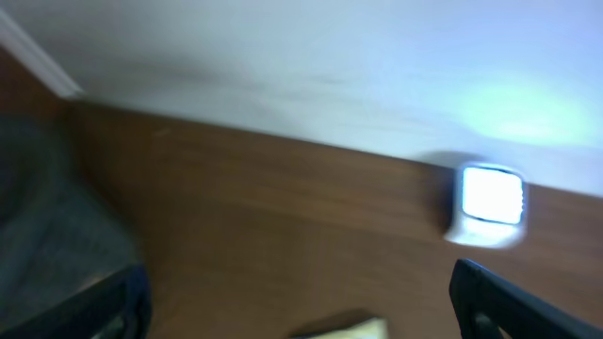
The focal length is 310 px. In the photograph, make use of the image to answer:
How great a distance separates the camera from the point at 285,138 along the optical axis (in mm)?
608

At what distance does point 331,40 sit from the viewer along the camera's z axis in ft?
1.259

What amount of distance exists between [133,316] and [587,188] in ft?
2.524

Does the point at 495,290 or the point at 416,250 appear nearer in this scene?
the point at 495,290

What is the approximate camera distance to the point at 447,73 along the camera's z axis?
402 mm

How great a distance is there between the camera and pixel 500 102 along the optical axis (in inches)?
16.91

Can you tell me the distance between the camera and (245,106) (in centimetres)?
53.2

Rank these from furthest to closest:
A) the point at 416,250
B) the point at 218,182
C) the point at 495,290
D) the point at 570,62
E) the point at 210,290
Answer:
1. the point at 218,182
2. the point at 416,250
3. the point at 210,290
4. the point at 570,62
5. the point at 495,290

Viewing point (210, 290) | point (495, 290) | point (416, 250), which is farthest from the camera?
point (416, 250)

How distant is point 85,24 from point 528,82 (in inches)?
23.66

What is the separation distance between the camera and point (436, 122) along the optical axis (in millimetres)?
492

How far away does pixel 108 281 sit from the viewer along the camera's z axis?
0.261 feet

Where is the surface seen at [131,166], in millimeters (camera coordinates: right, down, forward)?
(-323, -8, 572)

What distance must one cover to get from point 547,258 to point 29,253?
73.2 cm

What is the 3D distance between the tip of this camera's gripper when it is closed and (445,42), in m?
0.368

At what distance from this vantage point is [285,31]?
383 millimetres

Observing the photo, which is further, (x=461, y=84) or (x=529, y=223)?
(x=529, y=223)

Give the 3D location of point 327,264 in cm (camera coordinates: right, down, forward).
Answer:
(4.0, 15.5, 50.4)

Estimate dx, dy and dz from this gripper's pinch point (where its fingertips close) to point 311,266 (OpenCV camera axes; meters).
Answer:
(0.015, 0.124, 0.407)

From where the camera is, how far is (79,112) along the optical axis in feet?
2.040

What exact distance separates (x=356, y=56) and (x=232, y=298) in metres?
0.400

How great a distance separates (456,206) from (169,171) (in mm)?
508

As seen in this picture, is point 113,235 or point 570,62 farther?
point 113,235

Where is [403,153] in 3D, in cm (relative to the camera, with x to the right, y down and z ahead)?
(19.3, -3.3, 58.5)

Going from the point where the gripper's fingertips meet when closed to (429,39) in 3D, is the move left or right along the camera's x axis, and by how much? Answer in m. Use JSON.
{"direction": "right", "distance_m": 0.151}

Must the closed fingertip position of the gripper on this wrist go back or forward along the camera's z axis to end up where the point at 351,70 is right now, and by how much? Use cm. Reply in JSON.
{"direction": "forward", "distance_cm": 32.7}

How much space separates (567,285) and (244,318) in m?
0.528
